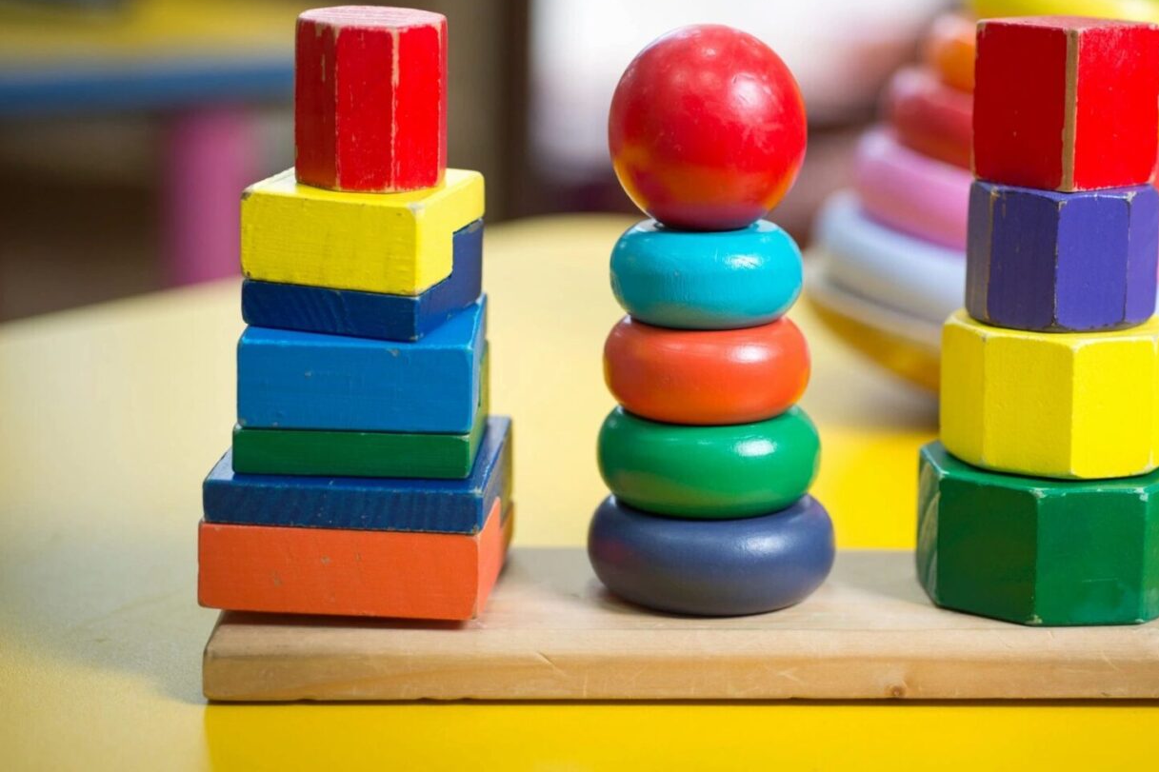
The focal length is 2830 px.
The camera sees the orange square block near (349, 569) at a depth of 750mm.
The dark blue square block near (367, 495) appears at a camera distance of 749mm.
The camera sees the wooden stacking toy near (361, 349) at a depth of 747mm.
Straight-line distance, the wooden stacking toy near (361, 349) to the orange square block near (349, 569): 59mm.
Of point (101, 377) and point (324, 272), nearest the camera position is point (324, 272).
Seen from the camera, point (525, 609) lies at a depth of 772mm.
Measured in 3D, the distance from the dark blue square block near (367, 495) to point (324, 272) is 60mm.
